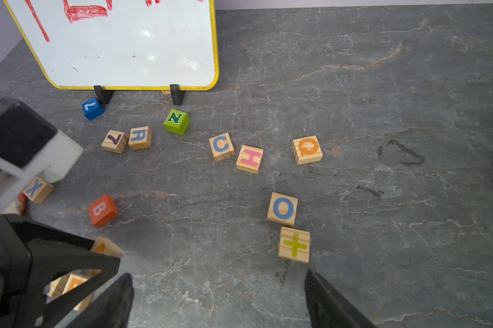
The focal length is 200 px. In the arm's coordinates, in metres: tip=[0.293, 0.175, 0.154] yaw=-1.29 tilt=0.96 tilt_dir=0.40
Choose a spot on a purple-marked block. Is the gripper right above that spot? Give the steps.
Purple-marked block: at (115, 141)
Going straight down, the gripper lands at: (241, 286)
Offset right in the image: about -0.188 m
Offset up in the image: about 0.189 m
Image right, in the arm's axes = (cos(yaw), sin(yaw)) = (cos(-1.29), sin(-1.29)) = (0.277, -0.961)
Image up, in the arm's axes = (-sin(yaw), cos(yaw)) = (0.961, 0.277)
Move = offset right * image right + offset up * image up = -0.188 * (0.277, -0.961) + 0.189 * (0.961, 0.277) = (0.130, 0.233) m
Target = tip + move = (0.293, 0.175) + (0.130, 0.233) = (0.423, 0.408) m
Length of the move = sqrt(0.130^2 + 0.233^2) = 0.267 m
Lined up (within 0.02 m)? 0.267 >= 0.02, so no
